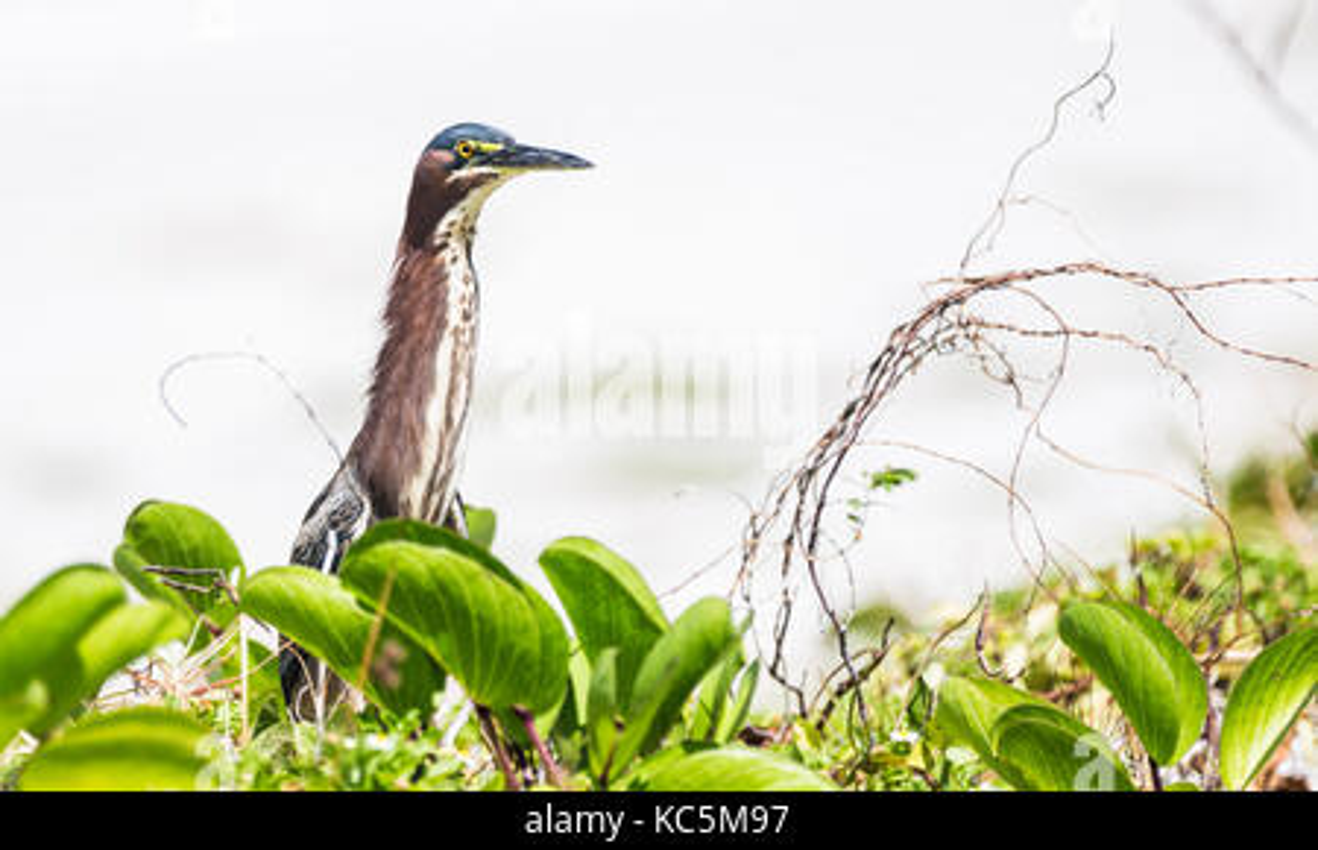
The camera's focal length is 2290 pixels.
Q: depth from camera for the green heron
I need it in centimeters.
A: 130
